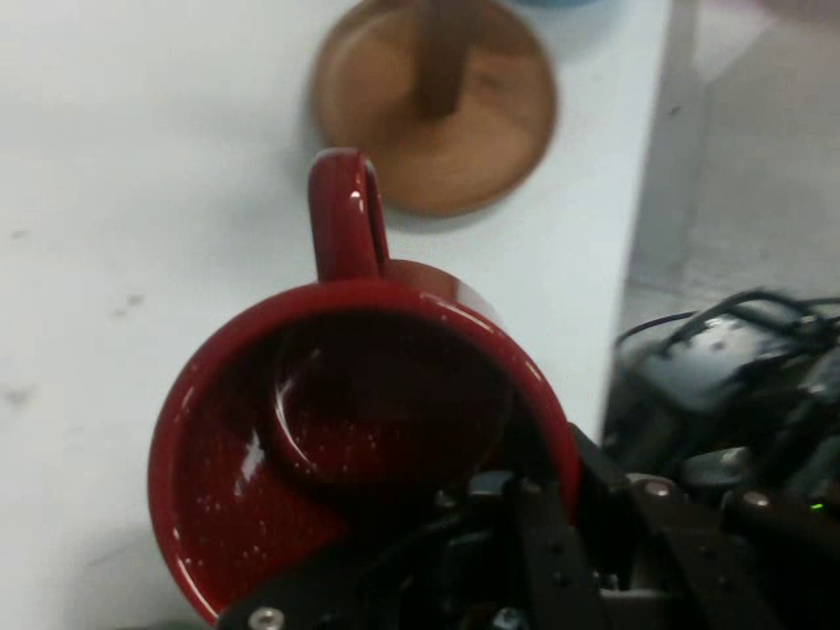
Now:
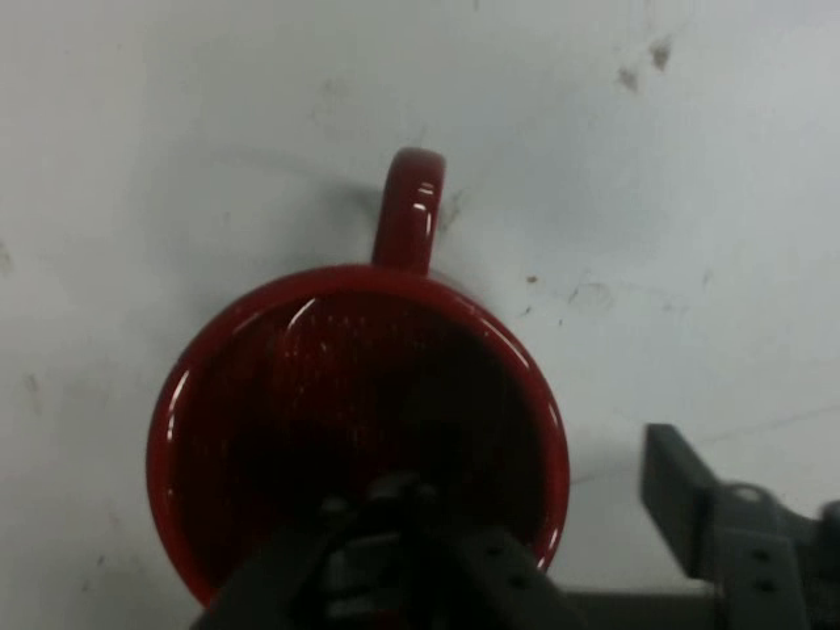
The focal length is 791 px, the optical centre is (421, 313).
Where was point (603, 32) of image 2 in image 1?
[104, 291]
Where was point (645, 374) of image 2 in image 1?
[142, 473]
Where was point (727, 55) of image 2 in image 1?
[170, 296]
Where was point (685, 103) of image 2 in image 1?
[151, 322]
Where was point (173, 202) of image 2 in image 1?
out of view
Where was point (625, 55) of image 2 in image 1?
[117, 302]
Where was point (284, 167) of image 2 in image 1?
out of view
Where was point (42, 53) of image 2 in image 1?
out of view
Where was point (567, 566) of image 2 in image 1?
[103, 607]
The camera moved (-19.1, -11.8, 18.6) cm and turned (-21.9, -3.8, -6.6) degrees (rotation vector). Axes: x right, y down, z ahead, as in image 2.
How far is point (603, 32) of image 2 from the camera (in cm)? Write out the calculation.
Match in image 1: (104, 291)
Lens distortion: small
With the camera's turn undone = (104, 291) rotated by (21.9, 3.8, 6.6) degrees = (160, -63)
Disparity in x = 160 - 603 = -443 px
Pixels from centre = 160 - 421 = -261 px
Depth = (focal length * move right - pixels from centre * move ahead) / disparity = (791 * (-19.1) - (-261) * 18.6) / (-443) = (-15108.1 - (-4854.6)) / (-443) = -10253.5 / (-443) = 23.1 cm
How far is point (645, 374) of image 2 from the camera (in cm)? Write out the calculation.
Match in image 1: (142, 473)
Lens distortion: small
With the camera's turn undone = (142, 473) rotated by (21.9, 3.8, 6.6) degrees = (200, 137)
Disparity in x = 200 - 645 = -445 px
Pixels from centre = 200 - 421 = -221 px
Depth = (focal length * move right - pixels from centre * move ahead) / disparity = (791 * (-19.1) - (-221) * 18.6) / (-445) = (-15108.1 - (-4110.6)) / (-445) = -10997.5 / (-445) = 24.7 cm
